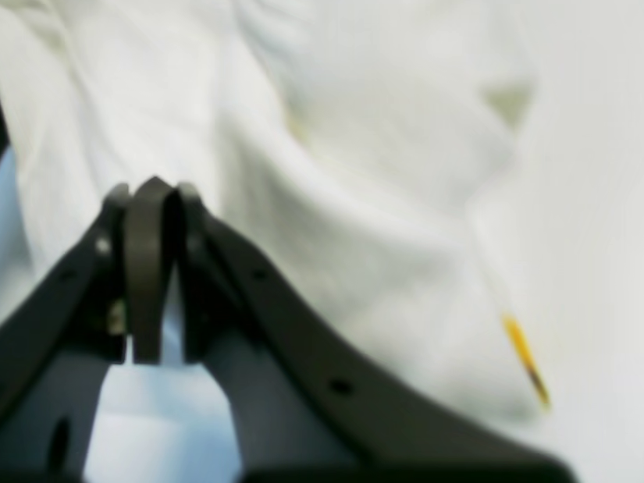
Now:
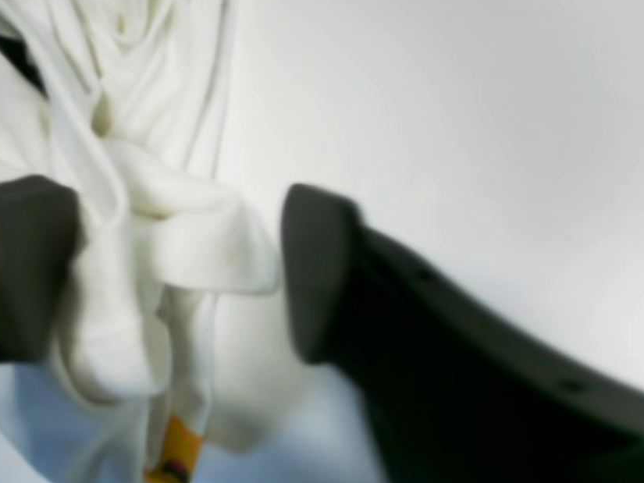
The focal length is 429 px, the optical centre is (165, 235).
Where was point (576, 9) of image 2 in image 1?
out of view
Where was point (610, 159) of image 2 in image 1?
out of view
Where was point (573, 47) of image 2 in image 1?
out of view
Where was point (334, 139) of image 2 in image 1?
[492, 18]
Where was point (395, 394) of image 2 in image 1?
on the gripper
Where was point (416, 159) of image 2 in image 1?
[604, 4]
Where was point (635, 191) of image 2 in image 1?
out of view
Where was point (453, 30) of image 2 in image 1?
out of view
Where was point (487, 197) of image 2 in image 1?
out of view
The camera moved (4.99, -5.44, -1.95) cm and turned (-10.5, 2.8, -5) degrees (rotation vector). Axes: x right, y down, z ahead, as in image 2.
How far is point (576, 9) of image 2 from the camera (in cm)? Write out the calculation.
Match in image 1: out of view, so can't triangulate
Depth by eye ≈ 11.6 cm
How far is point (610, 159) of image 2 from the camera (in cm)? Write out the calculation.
Match in image 1: out of view, so can't triangulate
Depth by eye ≈ 10.7 cm
